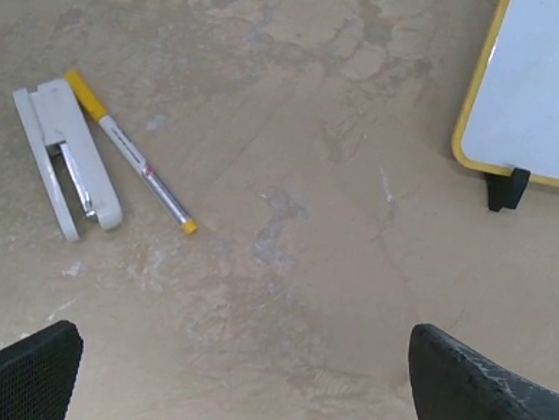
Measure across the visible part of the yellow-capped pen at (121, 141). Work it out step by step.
Physical size ~ 14.2 cm
Endpoints: (67, 72), (192, 233)
Size in the image = sqrt((192 - 67)**2 + (233 - 72)**2) = 204 px
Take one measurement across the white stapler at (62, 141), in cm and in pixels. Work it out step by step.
Physical size ~ 9.3 cm
Endpoints: (41, 84), (90, 217)
Size in the image = sqrt((90 - 41)**2 + (217 - 84)**2) = 142 px
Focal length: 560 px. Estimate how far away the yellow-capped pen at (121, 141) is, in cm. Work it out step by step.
Distance from the camera = focal length * physical size / size in the image = 560 * 14.2 / 204 = 39.0 cm
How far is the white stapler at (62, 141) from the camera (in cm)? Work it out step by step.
Distance from the camera = focal length * physical size / size in the image = 560 * 9.3 / 142 = 36.7 cm
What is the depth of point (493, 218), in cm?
44.7
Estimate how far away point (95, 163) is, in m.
0.364
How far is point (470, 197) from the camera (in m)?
0.446
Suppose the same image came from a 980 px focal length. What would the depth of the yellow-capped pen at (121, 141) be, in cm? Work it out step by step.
Distance from the camera = focal length * physical size / size in the image = 980 * 14.2 / 204 = 68.2 cm
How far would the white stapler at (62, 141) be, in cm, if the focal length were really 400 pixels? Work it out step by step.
Distance from the camera = focal length * physical size / size in the image = 400 * 9.3 / 142 = 26.2 cm
